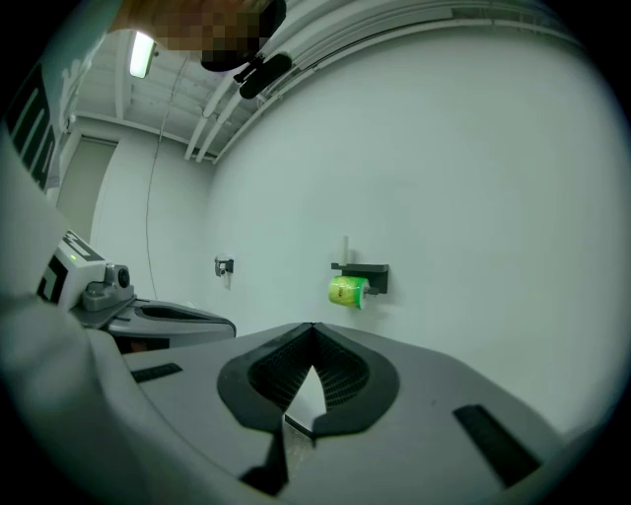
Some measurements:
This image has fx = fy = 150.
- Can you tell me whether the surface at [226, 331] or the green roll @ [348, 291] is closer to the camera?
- The surface at [226, 331]
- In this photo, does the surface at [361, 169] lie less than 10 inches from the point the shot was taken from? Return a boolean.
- False
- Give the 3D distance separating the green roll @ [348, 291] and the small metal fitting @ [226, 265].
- Roughly 43.4 inches
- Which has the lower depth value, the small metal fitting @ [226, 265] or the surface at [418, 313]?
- The surface at [418, 313]
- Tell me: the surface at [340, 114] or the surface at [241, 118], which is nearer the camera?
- The surface at [340, 114]
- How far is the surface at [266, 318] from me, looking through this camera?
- Roughly 32.2 inches
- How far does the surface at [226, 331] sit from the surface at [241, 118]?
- Roughly 84.8 inches
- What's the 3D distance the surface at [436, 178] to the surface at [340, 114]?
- Roughly 22.9 inches
